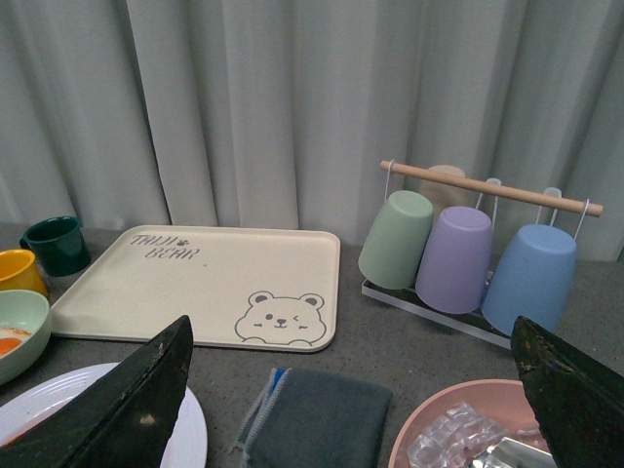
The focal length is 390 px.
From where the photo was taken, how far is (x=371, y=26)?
1.627ft

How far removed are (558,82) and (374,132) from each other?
0.836ft

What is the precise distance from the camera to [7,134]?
64.0cm

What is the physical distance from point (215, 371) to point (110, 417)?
0.400 meters

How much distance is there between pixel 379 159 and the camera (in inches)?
23.43

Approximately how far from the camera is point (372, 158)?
0.592 meters

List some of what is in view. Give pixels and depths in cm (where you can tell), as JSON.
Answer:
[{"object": "cup rack", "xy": [448, 316]}, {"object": "grey cloth", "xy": [317, 420], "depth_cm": 36.6}]

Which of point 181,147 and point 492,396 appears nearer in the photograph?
point 492,396

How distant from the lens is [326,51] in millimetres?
529

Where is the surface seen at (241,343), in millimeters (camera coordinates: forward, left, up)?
(465, 85, -126)

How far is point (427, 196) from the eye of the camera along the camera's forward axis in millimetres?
533

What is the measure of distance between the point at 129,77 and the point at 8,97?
214 millimetres

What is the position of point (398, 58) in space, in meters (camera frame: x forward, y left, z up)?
(0.525, -0.117, 0.244)

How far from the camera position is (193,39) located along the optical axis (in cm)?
54.5

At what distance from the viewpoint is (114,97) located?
57.7cm

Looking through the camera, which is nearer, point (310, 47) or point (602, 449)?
point (602, 449)

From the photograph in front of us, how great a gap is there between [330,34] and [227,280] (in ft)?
1.231

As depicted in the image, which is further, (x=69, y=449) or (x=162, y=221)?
(x=162, y=221)
